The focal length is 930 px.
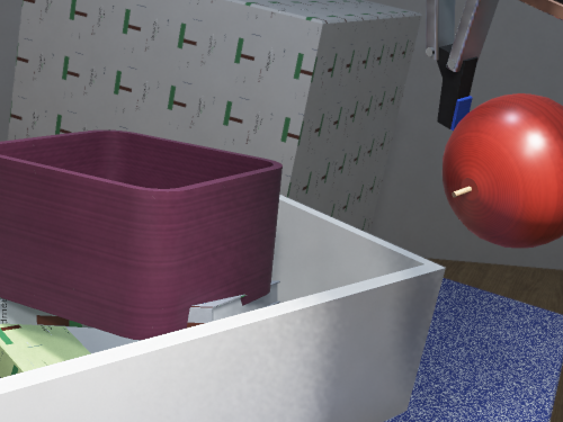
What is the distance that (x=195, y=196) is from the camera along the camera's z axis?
21.13 inches

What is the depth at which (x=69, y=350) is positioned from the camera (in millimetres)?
596

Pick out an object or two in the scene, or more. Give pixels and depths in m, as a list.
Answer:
- bin [119,229]: 0.528 m

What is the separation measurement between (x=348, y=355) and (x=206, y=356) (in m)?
0.14

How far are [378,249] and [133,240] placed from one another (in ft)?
0.78

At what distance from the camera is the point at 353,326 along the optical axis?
0.61 metres

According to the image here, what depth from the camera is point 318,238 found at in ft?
2.44

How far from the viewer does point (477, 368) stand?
0.82 metres

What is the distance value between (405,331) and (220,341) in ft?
0.67

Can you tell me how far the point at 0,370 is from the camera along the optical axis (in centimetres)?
57.8

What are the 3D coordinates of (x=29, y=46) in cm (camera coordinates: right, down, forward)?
(-42.9, -28.0, 160.9)

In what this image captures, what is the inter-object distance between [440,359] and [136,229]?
39.0 centimetres

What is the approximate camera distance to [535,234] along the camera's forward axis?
41.9 centimetres

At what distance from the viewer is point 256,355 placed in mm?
537

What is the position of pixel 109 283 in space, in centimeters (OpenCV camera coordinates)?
(-9.9, 4.1, 53.8)
